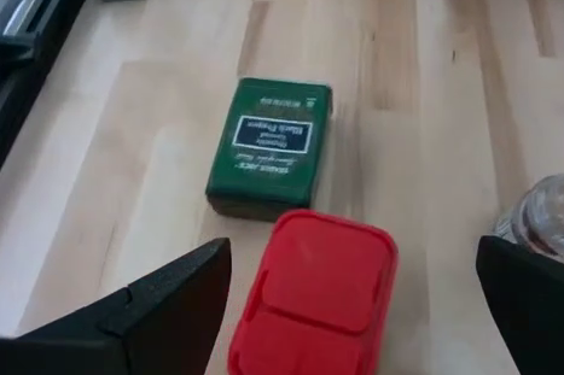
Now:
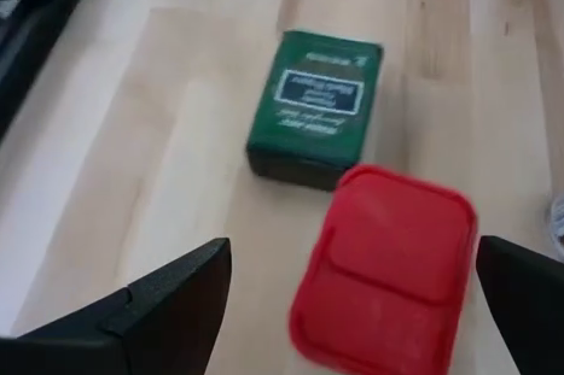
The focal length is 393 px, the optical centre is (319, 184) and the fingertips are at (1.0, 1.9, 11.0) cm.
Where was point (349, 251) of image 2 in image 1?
[281, 291]
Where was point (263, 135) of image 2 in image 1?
[222, 179]
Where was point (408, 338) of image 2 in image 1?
[331, 367]
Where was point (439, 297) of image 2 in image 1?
[358, 328]
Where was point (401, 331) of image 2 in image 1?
[325, 361]
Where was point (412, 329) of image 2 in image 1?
[335, 359]
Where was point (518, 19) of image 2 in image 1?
[464, 45]
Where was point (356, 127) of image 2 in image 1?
[307, 165]
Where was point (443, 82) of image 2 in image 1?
[394, 112]
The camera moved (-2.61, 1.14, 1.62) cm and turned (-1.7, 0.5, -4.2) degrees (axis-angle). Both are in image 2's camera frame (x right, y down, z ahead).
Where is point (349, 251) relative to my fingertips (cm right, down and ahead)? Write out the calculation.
In image 1: (281, 291)
Lens distortion: small
Without the rotation = (281, 291) rotated by (1.7, -0.5, 4.2) degrees = (271, 276)
Parallax in x = 271 - 349 = -78 px
Pixels from centre = 271 - 319 = -48 px
Depth = (focal length * move right - pixels from centre * move ahead) / parallax = (393 * (-2.61) - (-48) * 1.62) / (-78) = (-1025.73 - (-77.76)) / (-78) = -947.97 / (-78) = 12.2 cm
Right of the camera = (x - centre x) * depth / focal length = (349 - 319) * 12.2 / 393 = 0.9 cm
Down from the camera = (y - centre y) * depth / focal length = (251 - 184) * 12.2 / 393 = 2.1 cm
Offset = (right, down, depth) - fingertips = (0.9, 2.1, 12.2) - (1.0, 1.9, 11.0) = (-0.1, 0.2, 1.2) cm
If I closed now, would that point be between the fingertips? maybe
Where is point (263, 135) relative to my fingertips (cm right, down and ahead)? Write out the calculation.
In image 1: (222, 179)
Lens distortion: small
Without the rotation = (222, 179) rotated by (1.7, -0.5, 4.2) degrees = (219, 160)
Parallax in x = 219 - 263 = -44 px
Pixels from centre = 219 - 319 = -100 px
Depth = (focal length * move right - pixels from centre * move ahead) / parallax = (393 * (-2.61) - (-100) * 1.62) / (-44) = (-1025.73 - (-162)) / (-44) = -863.73 / (-44) = 19.6 cm
Right of the camera = (x - centre x) * depth / focal length = (263 - 319) * 19.6 / 393 = -2.8 cm
Down from the camera = (y - centre y) * depth / focal length = (135 - 184) * 19.6 / 393 = -2.4 cm
Offset = (right, down, depth) - fingertips = (-2.8, -2.4, 19.6) - (1.0, 1.9, 11.0) = (-3.8, -4.3, 8.6) cm
If I closed now, would that point be between the fingertips? no
